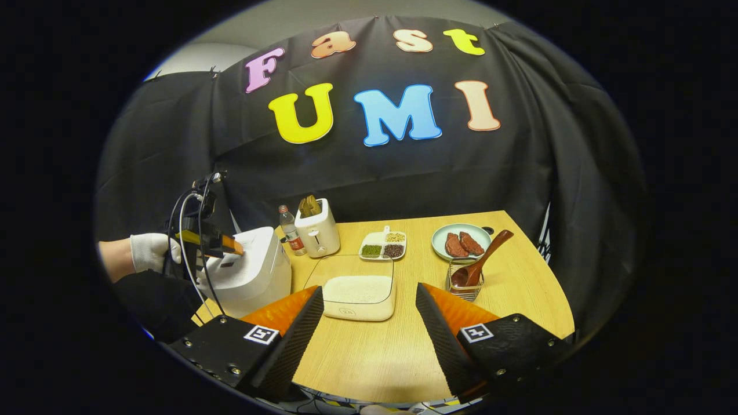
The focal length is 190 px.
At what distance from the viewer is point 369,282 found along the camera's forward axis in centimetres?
48.4

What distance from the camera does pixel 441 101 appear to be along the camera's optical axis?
65.6 cm

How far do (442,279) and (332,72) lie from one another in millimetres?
1035

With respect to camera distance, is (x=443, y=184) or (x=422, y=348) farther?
(x=443, y=184)

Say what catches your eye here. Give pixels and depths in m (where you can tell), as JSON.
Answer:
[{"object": "wire chopstick holder", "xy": [464, 286]}, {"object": "cooker", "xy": [246, 276]}, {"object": "water bottle", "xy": [286, 228]}, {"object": "white toaster", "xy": [317, 232], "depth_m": 0.583}, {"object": "wooden spoon", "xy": [481, 259], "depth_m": 0.337}]

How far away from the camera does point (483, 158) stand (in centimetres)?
71.5

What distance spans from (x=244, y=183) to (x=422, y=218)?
38.15 inches

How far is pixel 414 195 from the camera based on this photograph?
2.747 feet

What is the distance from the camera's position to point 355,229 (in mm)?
795

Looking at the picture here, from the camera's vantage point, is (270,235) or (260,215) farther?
(260,215)

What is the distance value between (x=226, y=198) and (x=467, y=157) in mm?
1361

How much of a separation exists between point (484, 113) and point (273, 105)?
3.330 feet

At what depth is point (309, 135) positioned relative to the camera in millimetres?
771

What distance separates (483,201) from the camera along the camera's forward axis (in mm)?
788

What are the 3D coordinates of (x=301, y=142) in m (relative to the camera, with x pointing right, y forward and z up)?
(-0.316, 0.786, 0.346)

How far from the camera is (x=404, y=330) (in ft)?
1.056

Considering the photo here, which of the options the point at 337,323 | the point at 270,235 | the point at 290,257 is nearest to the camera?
the point at 337,323

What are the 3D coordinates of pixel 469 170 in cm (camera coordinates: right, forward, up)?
(45.6, 75.0, 19.5)
